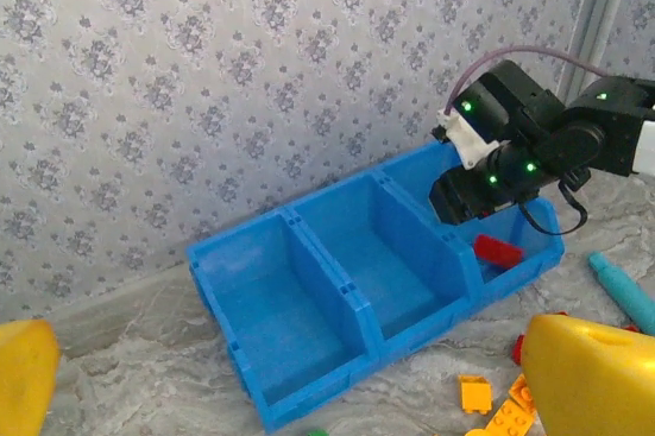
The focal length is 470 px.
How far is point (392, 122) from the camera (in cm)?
80.9
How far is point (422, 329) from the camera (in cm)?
56.1
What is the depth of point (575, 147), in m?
0.392
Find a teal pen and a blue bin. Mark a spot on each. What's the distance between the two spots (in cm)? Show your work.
Teal pen: at (622, 286), depth ≈ 60.2 cm
Blue bin: at (334, 285), depth ≈ 56.4 cm
Gap in the image plane ≈ 38.1 cm
Depth gap = 60.2 - 56.4 = 3.8 cm
Distance = √(gap in the image plane² + depth gap²) = √(38.1² + 3.8²) = 38.3 cm
